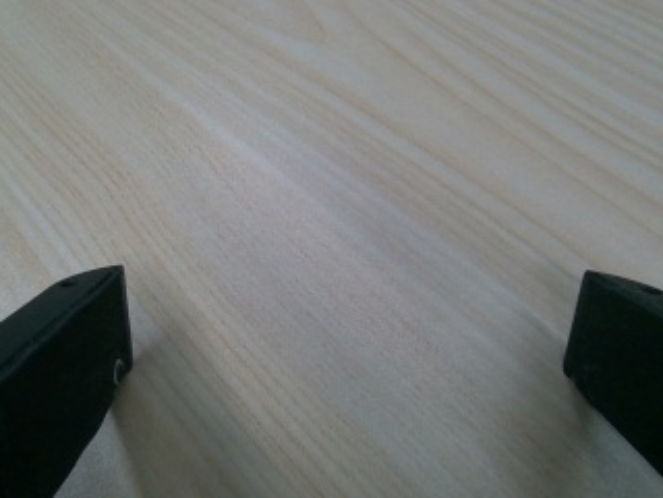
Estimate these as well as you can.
1. In this picture, how far from the camera is the surface at (560, 382) (millimetres)? Leave out the unit.
99
2. In this picture, how far from the camera is the surface at (597, 422) (millimetres)? Leave out the unit.
96
3. In this picture, how far from the camera is the surface at (554, 77) (millimetres)? Leave out the unit.
141
4. In this picture, how far from the camera is the surface at (632, 426) (millimetres)? Leave out the unit.
76
5. In this picture, how far from the camera is the surface at (353, 293) (millimetres)? Leave out the unit.
105
6. In this picture, how far from the camera is the surface at (328, 198) (millimetres)? Leave out the unit.
116
7. From the camera, how far is the surface at (183, 345) (millimetres)? Leave out the unit.
97
8. distance the surface at (554, 77) and the surface at (597, 422)
[millimetres] Leave out the unit.
99
